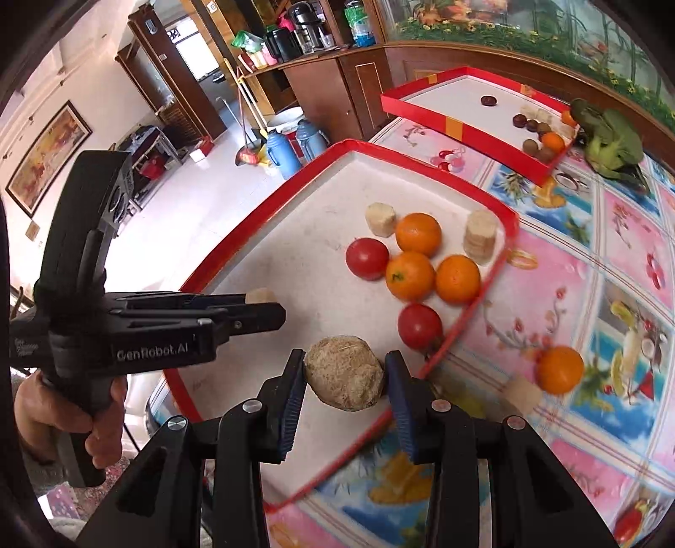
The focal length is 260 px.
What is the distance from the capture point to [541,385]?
0.13 m

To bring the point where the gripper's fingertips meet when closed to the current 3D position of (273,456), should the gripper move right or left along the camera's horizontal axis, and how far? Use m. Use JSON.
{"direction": "left", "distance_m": 0.022}

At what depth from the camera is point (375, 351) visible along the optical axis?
181 mm

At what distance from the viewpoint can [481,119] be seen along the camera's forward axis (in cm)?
27.6

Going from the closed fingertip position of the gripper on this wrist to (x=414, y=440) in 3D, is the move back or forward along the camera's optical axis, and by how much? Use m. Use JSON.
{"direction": "back", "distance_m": 0.062}

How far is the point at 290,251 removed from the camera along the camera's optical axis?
0.784 feet

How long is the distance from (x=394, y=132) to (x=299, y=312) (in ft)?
0.87

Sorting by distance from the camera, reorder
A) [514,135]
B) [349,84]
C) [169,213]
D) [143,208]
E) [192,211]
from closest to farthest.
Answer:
1. [514,135]
2. [349,84]
3. [192,211]
4. [169,213]
5. [143,208]

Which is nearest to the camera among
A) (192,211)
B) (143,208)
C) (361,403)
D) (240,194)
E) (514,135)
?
(361,403)

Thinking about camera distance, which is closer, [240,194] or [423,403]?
[423,403]

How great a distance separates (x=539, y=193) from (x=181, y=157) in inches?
159.36

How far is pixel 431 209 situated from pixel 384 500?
9.60 inches

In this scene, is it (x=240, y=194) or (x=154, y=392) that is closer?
(x=154, y=392)

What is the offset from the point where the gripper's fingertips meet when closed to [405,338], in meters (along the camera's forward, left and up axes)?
(0.034, -0.038, 0.005)

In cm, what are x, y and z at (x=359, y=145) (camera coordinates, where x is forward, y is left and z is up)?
(25.0, -1.6, 15.7)

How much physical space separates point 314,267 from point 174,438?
7.16 inches

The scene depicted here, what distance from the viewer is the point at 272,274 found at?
23.2 cm

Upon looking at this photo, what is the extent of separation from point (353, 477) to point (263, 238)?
23.2cm

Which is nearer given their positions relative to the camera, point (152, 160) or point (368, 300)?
point (368, 300)

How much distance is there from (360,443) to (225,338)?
0.325 ft

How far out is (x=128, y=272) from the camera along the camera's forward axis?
72.20 inches

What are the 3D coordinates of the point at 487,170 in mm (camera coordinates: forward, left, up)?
(240, -161, 136)

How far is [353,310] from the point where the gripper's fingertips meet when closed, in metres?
0.07

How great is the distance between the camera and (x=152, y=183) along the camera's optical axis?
281.8cm

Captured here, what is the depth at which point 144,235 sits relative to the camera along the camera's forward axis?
6.702 ft

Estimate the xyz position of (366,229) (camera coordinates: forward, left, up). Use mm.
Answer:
(229, -20, 55)

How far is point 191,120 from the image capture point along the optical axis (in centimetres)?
245.1
